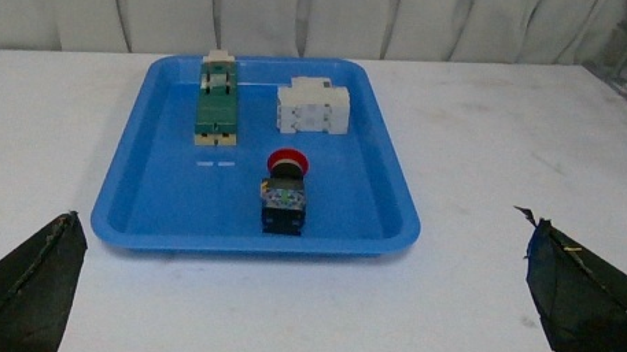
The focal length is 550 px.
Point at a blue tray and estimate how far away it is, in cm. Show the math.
Position in the image: (173, 195)
Edges: (115, 152), (395, 158)
Span in pixels = √((395 − 115)² + (158 − 152)²) = 280 px
Real span ≈ 26.0 cm
Distance = focal length × real span / span in pixels = 550 × 26.0 / 280 = 51.1 cm
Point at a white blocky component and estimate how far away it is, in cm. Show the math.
Position in the image: (313, 106)
Edges: (277, 104), (348, 106)
Span in pixels = √((348 − 277)² + (106 − 104)²) = 71 px
Real span ≈ 7.5 cm
Distance = focal length × real span / span in pixels = 550 × 7.5 / 71 = 58.1 cm
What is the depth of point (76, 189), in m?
0.512
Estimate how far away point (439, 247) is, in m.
0.459
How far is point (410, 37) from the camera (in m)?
0.737
